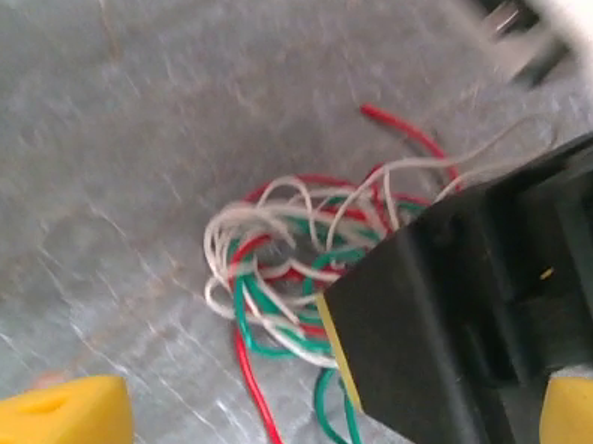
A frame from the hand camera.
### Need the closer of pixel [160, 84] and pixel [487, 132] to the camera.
pixel [160, 84]

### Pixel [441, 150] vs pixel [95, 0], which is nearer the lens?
pixel [95, 0]

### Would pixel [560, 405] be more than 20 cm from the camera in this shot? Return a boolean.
False

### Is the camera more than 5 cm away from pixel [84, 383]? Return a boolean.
True

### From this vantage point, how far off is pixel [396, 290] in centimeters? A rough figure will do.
14

